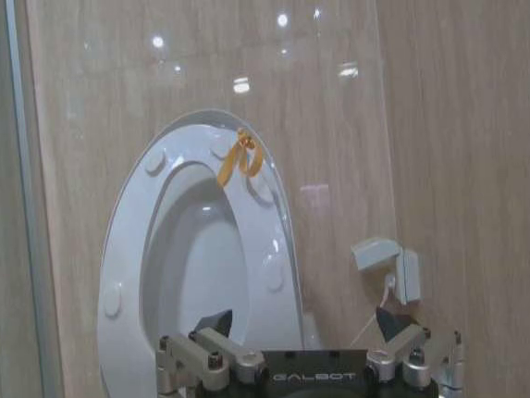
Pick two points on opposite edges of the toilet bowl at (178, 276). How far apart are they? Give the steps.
Actual span ~ 36.8 cm
Edges: (100, 284), (295, 266)
Span in pixels = sqrt((295 - 100)**2 + (284 - 266)**2) = 196 px
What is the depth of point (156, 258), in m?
0.583
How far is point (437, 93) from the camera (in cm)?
61.5
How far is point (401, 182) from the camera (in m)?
0.862
